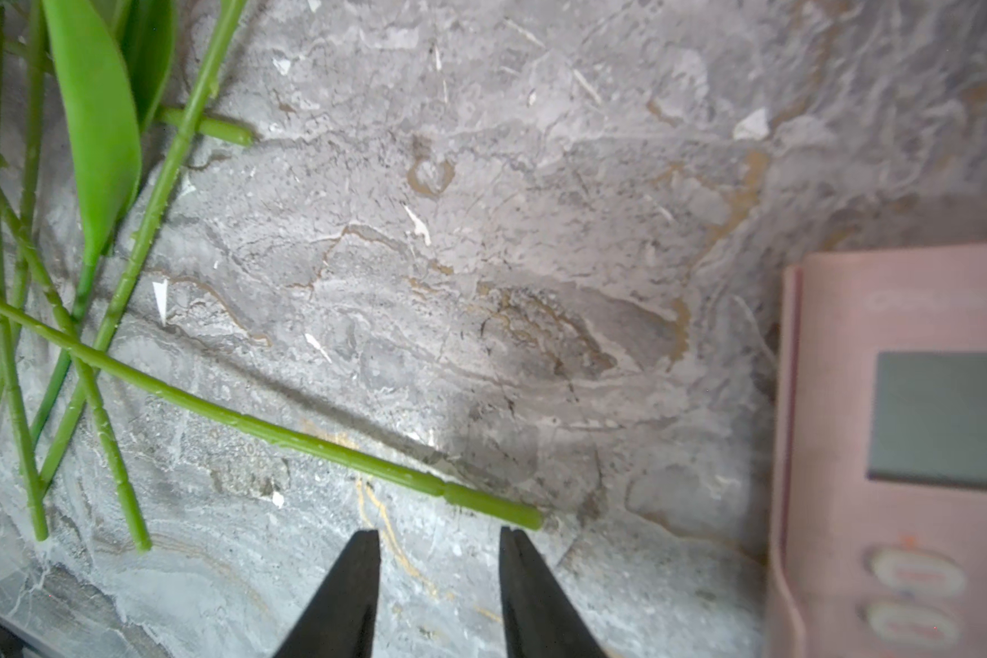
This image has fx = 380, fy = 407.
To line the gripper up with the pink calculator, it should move 8.3cm to the right and 3.5cm up.
